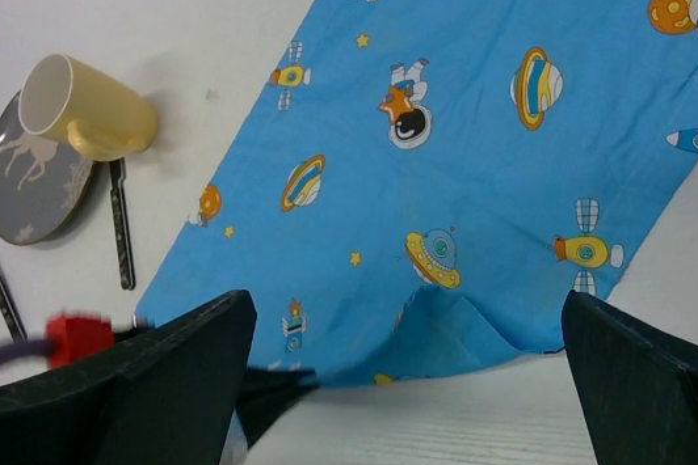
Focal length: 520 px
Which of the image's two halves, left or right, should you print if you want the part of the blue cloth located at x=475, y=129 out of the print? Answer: left
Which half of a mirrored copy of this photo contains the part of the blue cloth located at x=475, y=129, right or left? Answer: left
